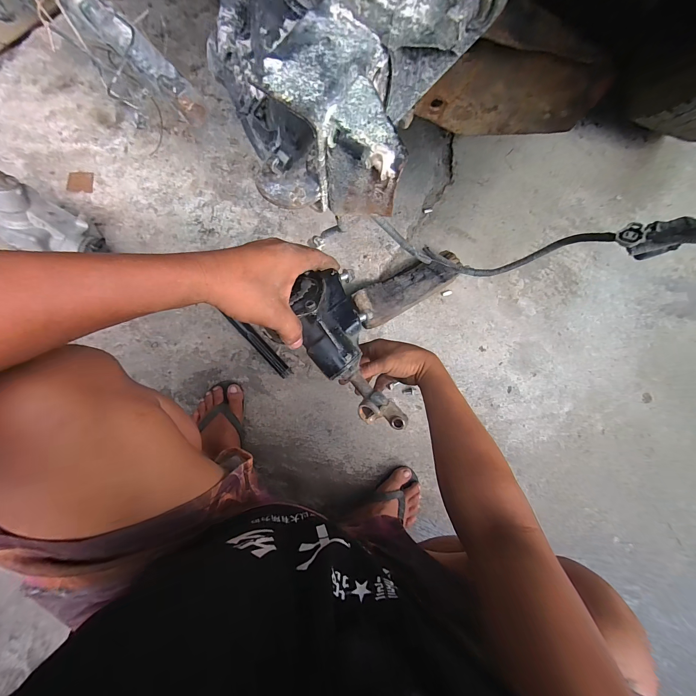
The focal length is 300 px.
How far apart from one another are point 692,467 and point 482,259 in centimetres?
74.4

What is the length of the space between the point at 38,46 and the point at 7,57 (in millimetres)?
100

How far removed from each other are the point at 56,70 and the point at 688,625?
1956mm

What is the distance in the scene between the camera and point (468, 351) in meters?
0.72

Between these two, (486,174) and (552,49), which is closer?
(552,49)

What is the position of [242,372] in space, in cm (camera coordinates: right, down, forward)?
(-23.8, 5.5, 67.6)

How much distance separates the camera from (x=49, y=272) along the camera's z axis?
191 millimetres

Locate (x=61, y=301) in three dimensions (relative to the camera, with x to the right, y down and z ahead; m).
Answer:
(-0.186, -0.030, 0.195)

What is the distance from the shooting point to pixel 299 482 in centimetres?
65.2

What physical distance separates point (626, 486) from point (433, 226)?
0.79m

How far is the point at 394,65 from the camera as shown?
9.82 inches

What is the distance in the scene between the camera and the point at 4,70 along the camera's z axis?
0.72m

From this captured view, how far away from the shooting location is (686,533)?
2.331 feet

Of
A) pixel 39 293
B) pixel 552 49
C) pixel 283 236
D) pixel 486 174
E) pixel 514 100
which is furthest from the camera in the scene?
pixel 486 174

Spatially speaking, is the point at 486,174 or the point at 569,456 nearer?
the point at 569,456

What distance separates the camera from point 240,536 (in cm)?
27.6

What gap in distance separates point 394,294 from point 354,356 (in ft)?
1.24

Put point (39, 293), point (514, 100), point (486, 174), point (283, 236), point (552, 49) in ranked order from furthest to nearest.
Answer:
point (486, 174)
point (283, 236)
point (514, 100)
point (552, 49)
point (39, 293)

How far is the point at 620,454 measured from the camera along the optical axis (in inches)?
28.93

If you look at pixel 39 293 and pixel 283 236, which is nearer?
pixel 39 293

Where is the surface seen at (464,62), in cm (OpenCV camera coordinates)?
(11.8, -28.9, 30.3)

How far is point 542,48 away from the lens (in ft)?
0.89

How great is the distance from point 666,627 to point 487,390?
0.66 meters
